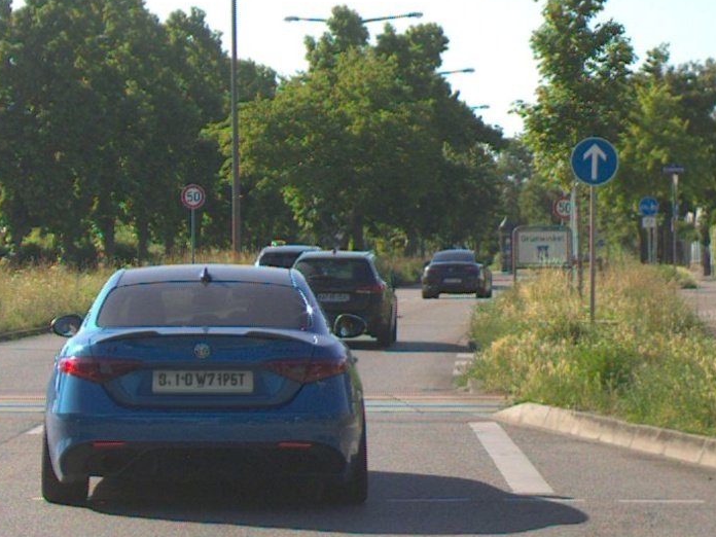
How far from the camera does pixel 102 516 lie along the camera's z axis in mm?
19112

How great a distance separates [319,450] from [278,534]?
113 centimetres

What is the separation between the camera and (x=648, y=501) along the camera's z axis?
20631 millimetres

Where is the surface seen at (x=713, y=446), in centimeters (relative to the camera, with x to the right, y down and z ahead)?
(258, 129, 2566)

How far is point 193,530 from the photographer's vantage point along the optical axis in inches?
723

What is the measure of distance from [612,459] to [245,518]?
19.7 feet

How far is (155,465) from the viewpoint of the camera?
19147mm

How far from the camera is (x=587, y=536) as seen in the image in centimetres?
1816

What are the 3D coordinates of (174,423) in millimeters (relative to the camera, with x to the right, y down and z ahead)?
(-995, 835, 19089)

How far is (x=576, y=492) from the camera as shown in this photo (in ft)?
70.1

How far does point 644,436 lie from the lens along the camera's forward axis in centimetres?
2758

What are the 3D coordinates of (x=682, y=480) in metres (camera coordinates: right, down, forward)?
(2.07, 1.35, 22.58)

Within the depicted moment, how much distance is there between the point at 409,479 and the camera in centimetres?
2234

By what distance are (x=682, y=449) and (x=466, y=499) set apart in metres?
5.73

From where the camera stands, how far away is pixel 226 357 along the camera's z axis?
19129mm

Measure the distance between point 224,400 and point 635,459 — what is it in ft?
20.4
